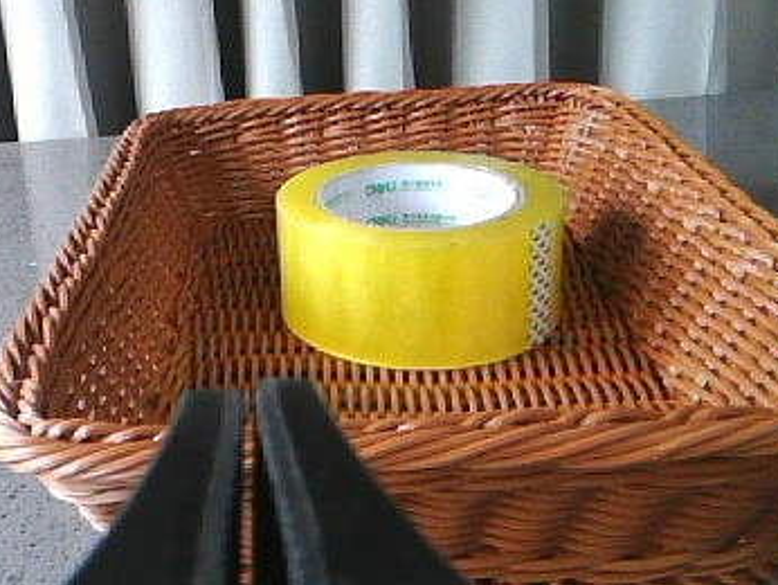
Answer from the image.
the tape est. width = 10.5 cm
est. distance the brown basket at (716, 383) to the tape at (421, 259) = 10.1 cm
